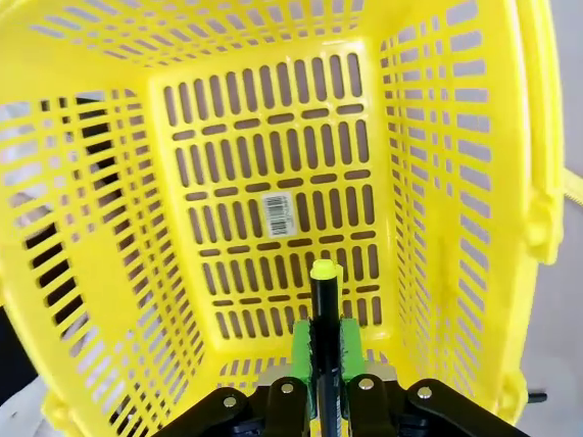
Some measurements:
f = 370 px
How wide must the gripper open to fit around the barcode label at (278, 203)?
2.4 centimeters
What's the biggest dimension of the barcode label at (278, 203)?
3.7 centimeters
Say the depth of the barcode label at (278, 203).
30.7 centimeters
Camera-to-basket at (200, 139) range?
29.0 centimeters
